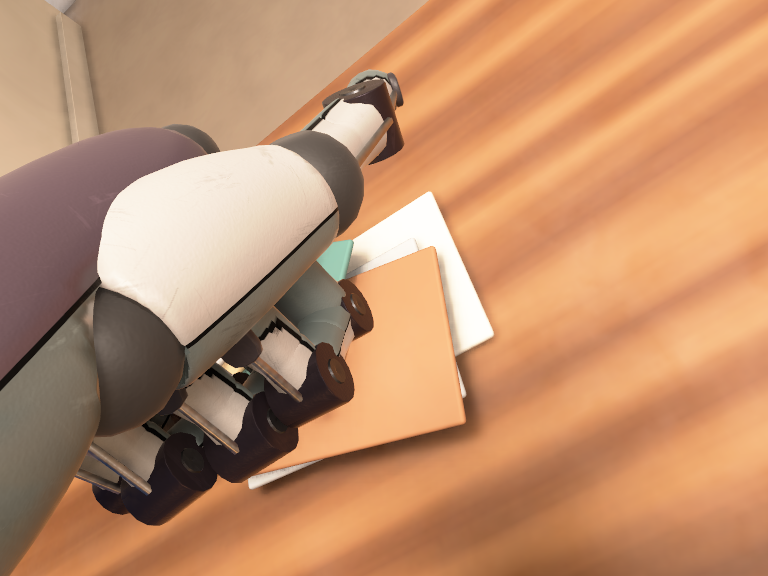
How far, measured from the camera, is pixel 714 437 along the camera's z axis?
22.4cm

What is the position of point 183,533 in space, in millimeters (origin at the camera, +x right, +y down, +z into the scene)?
(-114, 139, 342)

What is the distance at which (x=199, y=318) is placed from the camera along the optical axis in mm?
86

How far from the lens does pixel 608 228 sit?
0.882 ft

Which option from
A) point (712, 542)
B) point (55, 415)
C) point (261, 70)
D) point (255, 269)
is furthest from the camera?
point (261, 70)

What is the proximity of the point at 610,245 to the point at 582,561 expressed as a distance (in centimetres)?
13.1

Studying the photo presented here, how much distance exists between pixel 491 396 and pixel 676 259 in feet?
0.320

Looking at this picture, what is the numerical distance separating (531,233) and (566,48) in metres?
0.101

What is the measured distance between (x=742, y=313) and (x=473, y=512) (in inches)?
5.33

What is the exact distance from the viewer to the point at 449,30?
1.159ft

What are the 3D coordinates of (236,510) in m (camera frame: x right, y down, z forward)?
(-0.080, 0.121, 0.327)

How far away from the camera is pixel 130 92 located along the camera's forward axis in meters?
2.078

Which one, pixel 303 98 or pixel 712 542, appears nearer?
pixel 712 542

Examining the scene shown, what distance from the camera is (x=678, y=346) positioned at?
0.240 meters

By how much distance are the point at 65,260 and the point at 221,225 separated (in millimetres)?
23

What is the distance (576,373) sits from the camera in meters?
0.257

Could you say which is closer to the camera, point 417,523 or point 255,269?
point 255,269

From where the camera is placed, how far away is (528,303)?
27.8 centimetres

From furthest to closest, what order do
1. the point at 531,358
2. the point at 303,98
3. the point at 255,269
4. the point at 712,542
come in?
the point at 303,98 > the point at 531,358 > the point at 712,542 > the point at 255,269

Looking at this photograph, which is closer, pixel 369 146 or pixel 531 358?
pixel 369 146

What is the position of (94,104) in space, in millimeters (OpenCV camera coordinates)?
(-1048, -664, 2184)

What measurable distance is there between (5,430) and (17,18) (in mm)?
2635

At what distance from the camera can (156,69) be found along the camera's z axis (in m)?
2.036
